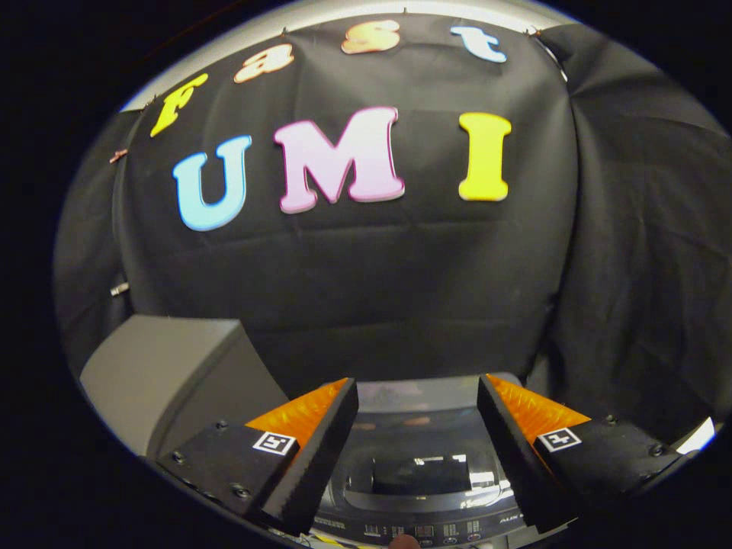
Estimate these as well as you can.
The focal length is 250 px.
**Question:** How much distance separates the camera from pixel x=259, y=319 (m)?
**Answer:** 0.850 m

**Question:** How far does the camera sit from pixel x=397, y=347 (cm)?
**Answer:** 85.2 cm

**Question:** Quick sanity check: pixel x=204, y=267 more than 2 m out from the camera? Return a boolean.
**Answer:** false

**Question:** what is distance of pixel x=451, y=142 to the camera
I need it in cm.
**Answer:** 58.1 cm

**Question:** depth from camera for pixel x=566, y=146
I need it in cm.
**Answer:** 51.7 cm

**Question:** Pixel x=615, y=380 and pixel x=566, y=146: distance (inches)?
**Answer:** 36.7 in

